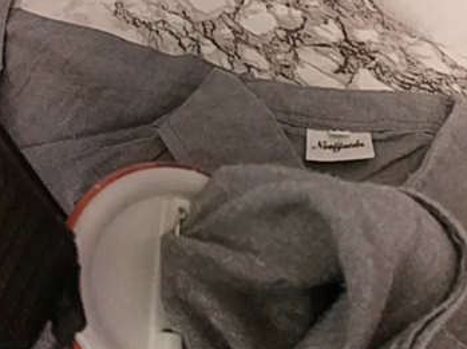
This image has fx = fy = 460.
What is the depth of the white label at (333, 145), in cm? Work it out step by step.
Physical size ~ 3.3 cm
Opposite edges: (307, 145), (372, 145)
Apparent size = 372 - 307 = 65 px
Depth = focal length * physical size / apparent size = 460 * 3.3 / 65 = 23.4 cm
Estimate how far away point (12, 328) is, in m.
0.040
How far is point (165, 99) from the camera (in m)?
0.247
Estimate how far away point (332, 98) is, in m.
0.244
